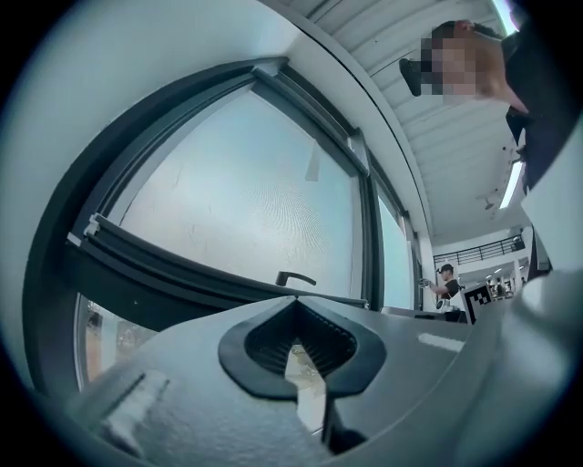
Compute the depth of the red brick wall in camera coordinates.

There isn't a red brick wall in this view.

Camera-to-small dark lever-shaped handle range?

0.325 m

